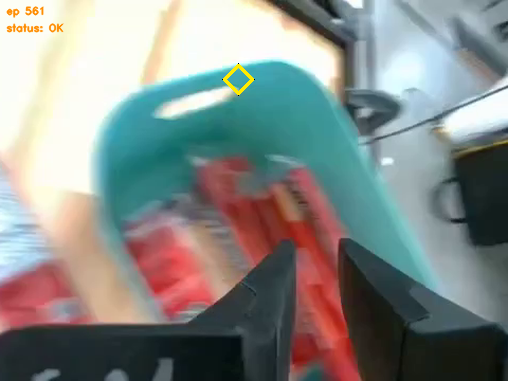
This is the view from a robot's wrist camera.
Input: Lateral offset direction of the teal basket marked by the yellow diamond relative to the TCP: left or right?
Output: left
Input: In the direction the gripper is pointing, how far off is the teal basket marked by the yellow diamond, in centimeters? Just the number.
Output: 15.3
